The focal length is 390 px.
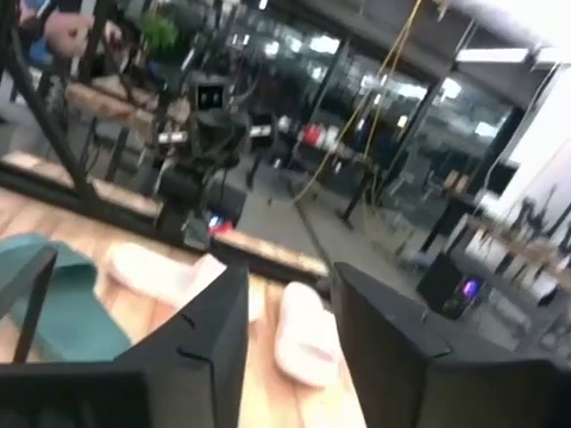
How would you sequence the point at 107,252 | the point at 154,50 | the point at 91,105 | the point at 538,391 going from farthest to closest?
the point at 154,50, the point at 91,105, the point at 107,252, the point at 538,391

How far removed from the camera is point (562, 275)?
2.988 m

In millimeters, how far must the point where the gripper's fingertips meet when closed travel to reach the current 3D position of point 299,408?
470

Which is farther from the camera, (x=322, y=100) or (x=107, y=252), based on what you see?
(x=322, y=100)

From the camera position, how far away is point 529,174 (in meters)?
4.247

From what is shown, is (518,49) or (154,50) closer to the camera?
(154,50)

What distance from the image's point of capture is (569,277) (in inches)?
117.30

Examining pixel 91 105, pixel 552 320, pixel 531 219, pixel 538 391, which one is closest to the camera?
pixel 538 391

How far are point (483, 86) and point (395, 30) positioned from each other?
50.71 inches

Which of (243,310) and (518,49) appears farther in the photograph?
(518,49)

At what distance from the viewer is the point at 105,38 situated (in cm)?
206.0

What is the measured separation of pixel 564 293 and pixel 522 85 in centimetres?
295.5

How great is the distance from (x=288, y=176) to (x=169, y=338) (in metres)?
5.062

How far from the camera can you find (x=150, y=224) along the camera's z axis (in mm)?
744

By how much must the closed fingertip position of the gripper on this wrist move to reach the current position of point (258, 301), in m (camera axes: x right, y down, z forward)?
(-0.050, 0.130, 0.549)

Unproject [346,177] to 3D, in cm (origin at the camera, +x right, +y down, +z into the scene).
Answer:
(79.6, -47.9, 518.4)

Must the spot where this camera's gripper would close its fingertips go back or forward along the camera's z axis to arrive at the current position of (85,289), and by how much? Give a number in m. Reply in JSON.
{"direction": "forward", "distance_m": 0.371}

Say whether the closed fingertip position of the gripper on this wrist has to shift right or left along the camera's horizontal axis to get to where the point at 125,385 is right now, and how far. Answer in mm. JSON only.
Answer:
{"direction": "left", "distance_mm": 18}

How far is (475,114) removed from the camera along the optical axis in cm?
495.9

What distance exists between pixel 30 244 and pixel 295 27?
4.615m

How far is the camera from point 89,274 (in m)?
0.484

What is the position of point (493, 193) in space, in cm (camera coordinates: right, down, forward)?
(211.9, -21.4, 409.4)

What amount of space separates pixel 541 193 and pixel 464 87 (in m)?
1.607

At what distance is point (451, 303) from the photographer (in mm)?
3521

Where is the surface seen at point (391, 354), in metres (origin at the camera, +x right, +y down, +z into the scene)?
(0.019, 0.025, 0.071)

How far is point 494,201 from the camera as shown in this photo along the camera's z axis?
4.113 m

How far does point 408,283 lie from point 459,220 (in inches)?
38.83
